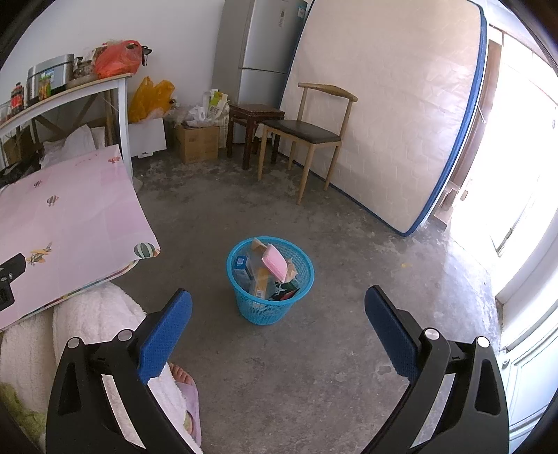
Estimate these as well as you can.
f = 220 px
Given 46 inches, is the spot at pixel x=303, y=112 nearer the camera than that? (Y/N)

N

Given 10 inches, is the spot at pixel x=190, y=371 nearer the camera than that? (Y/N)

N

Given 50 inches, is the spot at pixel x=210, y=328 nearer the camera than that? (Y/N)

Y

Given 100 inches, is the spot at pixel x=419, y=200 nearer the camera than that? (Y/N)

Y

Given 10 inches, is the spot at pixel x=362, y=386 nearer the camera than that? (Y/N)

N

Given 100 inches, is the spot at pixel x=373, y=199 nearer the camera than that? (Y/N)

Y

